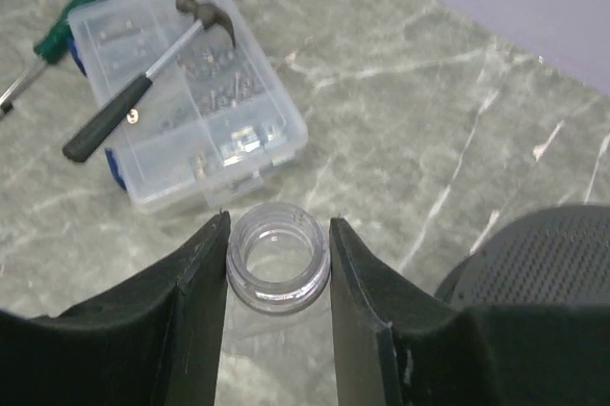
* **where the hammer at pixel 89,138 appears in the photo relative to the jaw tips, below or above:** above
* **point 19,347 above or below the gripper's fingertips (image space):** below
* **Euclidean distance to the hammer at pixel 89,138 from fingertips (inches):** 8.6
